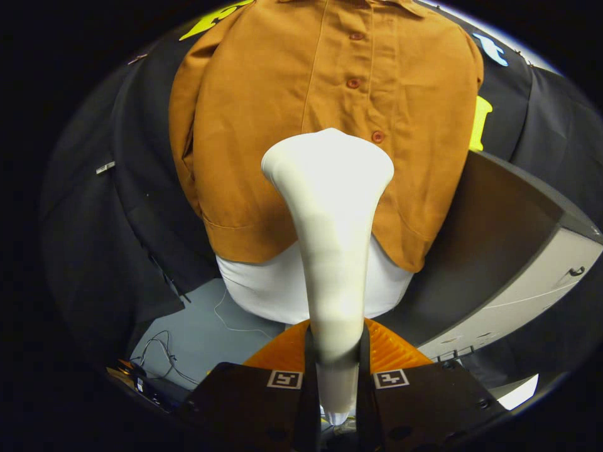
The orange shirt at column 247, row 126 lies at roughly 203 millimetres from the camera.
The picture puts the surface at column 164, row 198 at a depth of 691 millimetres.
The surface at column 468, row 107 is at a depth of 149 millimetres.
A straight line from the surface at column 164, row 198 to the orange shirt at column 247, row 126 would be 695 millimetres long.
